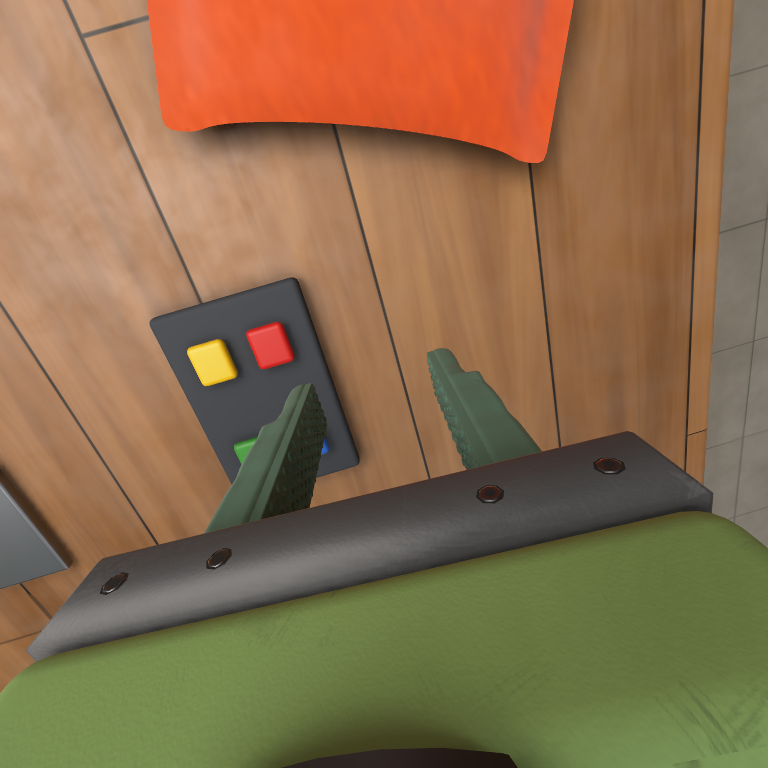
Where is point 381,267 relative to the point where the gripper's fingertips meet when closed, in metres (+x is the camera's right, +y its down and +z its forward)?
(0.002, -0.098, 0.127)

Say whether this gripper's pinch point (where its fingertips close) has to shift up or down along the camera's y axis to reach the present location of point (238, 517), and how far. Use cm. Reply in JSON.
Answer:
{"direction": "down", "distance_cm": 3.1}

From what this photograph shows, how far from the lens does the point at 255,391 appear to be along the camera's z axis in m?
0.321

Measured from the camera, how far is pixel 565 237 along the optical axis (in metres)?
0.321

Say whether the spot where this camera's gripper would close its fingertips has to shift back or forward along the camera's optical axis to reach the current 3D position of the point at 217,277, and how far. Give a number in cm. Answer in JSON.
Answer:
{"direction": "forward", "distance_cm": 11.5}

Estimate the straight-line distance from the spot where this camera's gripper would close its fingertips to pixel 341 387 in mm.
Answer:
163

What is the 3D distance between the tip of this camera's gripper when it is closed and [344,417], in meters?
0.164

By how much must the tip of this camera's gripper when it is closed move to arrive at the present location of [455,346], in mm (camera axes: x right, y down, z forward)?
(69, -36, 158)

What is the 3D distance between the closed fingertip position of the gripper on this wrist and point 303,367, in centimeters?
14.8

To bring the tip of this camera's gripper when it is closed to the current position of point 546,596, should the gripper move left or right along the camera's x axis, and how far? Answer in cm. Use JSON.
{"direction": "right", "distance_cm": 2.4}

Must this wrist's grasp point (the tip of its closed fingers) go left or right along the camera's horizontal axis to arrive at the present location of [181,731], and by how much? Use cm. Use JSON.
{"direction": "left", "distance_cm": 1.9}

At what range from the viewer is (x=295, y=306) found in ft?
0.987

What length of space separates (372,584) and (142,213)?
32.3 cm

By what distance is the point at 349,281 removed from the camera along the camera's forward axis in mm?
313

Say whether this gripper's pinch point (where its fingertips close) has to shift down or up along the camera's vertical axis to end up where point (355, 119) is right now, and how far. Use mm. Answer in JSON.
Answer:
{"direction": "up", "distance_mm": 177}

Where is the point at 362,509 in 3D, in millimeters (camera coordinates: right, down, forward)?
(-4, 24, 72)

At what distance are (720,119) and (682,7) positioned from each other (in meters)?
0.085

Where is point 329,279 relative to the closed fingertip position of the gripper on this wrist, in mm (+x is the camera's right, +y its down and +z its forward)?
(-40, -88, 125)

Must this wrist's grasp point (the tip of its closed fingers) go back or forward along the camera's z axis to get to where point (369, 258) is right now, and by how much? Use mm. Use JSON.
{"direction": "forward", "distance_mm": 123}
